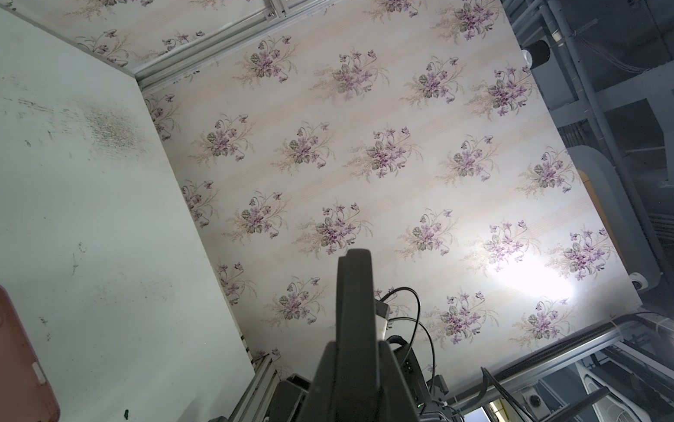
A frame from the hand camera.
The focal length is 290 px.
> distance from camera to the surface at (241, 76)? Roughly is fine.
The surface at (241, 76) has a depth from the camera of 78 cm.
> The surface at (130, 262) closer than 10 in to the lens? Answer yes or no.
No
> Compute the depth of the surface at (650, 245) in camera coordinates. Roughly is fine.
Relative to the camera, the surface at (650, 245) sits at a depth of 198 cm.
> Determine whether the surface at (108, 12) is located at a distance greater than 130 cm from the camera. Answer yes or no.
No
